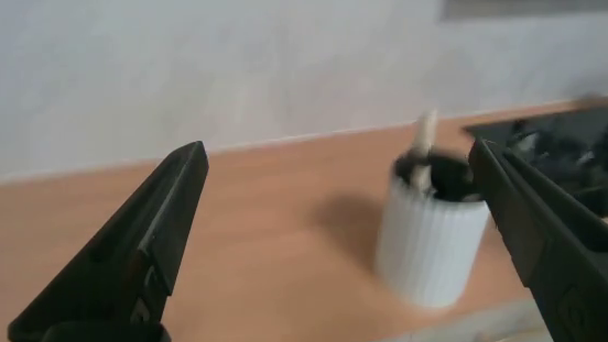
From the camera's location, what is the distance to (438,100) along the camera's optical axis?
1.079 metres

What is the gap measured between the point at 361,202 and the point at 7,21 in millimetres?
777

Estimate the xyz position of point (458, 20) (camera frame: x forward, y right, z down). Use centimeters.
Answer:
(94.3, 41.5, -40.5)

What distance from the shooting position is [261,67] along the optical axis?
876 millimetres

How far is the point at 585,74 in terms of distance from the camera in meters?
1.199

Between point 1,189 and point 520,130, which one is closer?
point 1,189

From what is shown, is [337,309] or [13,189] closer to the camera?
[337,309]

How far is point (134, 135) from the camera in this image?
88.5 cm

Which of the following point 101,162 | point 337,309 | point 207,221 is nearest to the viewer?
point 337,309

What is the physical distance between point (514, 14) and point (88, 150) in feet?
3.894

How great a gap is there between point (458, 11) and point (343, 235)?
0.691 meters

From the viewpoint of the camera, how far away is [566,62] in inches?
44.91

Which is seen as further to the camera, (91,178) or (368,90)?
(368,90)

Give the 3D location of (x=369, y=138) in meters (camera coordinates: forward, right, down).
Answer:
(0.992, 0.181, -0.092)

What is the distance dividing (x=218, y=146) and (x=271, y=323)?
541 mm

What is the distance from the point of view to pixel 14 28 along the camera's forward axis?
0.701m

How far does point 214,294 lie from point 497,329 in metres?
0.525

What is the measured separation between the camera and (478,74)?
1064 millimetres

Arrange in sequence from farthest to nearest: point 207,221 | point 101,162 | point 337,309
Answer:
1. point 101,162
2. point 207,221
3. point 337,309

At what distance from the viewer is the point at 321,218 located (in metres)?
0.709

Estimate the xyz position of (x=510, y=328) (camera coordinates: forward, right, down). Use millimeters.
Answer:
(680, 399, 305)

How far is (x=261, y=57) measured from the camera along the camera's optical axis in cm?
86.2

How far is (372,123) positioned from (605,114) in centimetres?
80.0
